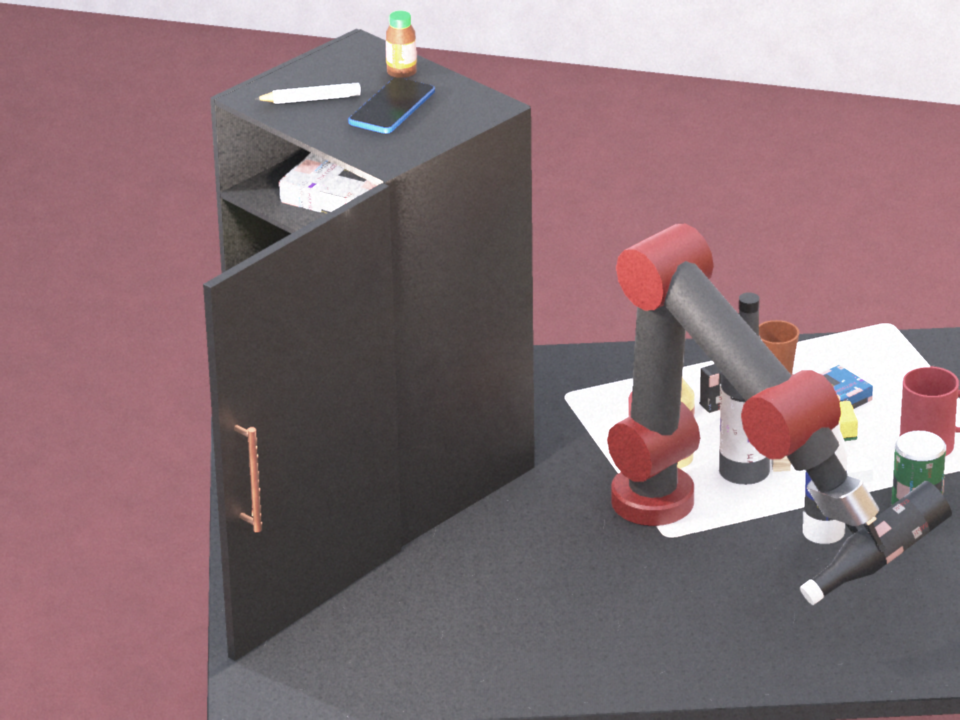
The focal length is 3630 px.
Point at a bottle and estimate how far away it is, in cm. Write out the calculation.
Position in the image: (891, 533)
Opposite edges: (805, 597), (942, 495)
Size in pixels = √((942 − 805)² + (597 − 495)²) = 171 px
Real size ≈ 23.7 cm
Depth = focal length × real size / size in pixels = 3630 × 23.7 / 171 = 503.1 cm
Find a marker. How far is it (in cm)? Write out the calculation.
Position in the image: (311, 93)
Opposite edges: (255, 98), (359, 89)
Size in pixels = √((359 − 255)² + (98 − 89)²) = 104 px
Real size ≈ 14.7 cm
Depth = focal length × real size / size in pixels = 3630 × 14.7 / 104 = 513.1 cm
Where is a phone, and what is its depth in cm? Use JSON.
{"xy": [391, 105], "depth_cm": 506.9}
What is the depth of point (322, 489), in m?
5.03
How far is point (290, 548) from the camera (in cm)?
501.7
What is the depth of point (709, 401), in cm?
550.4
